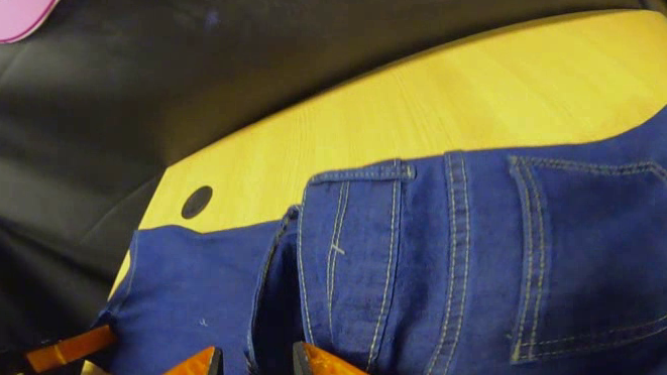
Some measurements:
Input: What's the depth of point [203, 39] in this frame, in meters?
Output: The range from the camera to point [203, 39] is 0.320 meters.
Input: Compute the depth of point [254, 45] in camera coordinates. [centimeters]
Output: The z-distance from the camera to point [254, 45] is 34.2 centimeters.
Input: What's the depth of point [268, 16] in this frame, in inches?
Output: Seen from the camera, point [268, 16] lies at a depth of 12.3 inches.
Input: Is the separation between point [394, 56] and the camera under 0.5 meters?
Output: yes
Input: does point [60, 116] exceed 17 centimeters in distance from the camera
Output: yes
